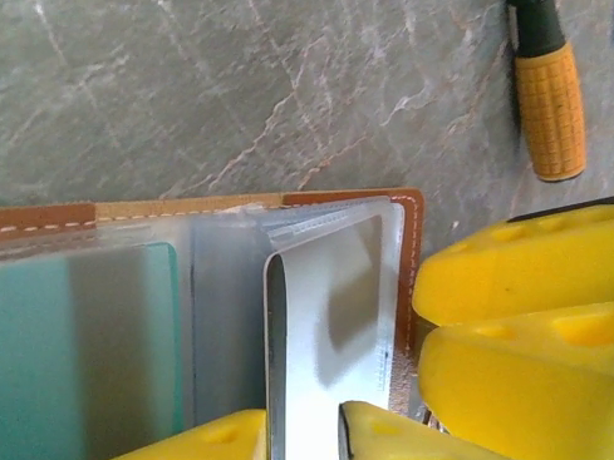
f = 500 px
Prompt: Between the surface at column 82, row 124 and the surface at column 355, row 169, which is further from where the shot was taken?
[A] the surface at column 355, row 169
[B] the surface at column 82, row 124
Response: [A]

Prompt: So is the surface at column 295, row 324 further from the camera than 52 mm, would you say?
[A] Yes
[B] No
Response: [A]

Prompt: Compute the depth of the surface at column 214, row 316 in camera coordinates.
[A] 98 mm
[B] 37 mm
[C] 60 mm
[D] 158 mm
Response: [A]

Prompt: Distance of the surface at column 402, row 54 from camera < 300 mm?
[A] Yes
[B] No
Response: [A]

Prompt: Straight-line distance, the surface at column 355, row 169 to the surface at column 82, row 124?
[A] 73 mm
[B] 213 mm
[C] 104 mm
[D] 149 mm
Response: [A]

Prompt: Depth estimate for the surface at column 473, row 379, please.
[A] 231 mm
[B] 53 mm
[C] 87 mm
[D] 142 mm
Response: [C]

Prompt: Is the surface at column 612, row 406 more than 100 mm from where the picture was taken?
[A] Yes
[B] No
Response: [B]

